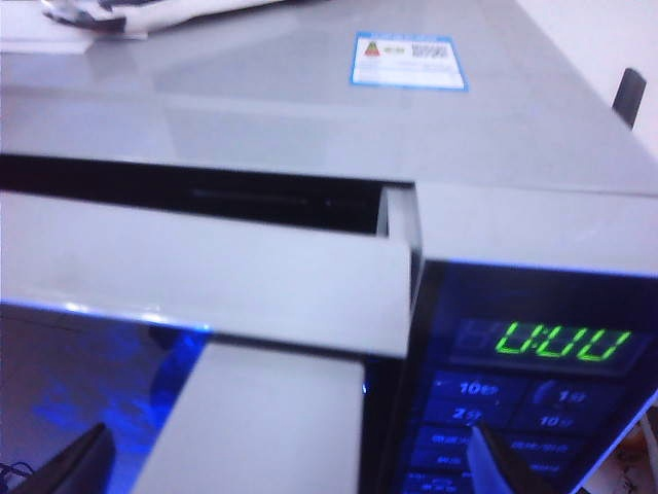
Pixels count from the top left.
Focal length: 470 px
The lateral correction needed for the green display at column 564, row 343 is to the right.
